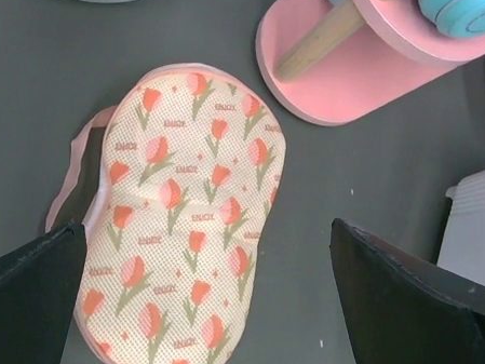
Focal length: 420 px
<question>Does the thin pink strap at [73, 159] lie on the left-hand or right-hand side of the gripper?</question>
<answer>left</answer>
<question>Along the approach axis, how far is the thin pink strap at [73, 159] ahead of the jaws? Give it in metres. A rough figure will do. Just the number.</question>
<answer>0.20</answer>
